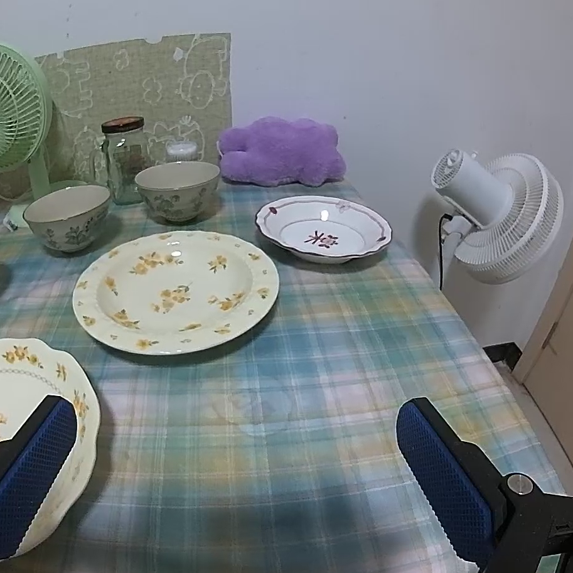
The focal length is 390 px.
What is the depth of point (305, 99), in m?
0.67
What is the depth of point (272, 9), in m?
0.56
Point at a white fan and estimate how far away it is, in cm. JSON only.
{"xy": [508, 203], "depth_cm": 58.8}
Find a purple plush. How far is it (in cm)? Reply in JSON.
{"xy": [271, 149], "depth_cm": 64.0}
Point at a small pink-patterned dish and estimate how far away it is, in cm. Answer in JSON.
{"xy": [320, 229], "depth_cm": 51.9}
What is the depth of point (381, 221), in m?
0.48
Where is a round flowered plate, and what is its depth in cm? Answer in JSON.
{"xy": [181, 291], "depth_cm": 41.0}
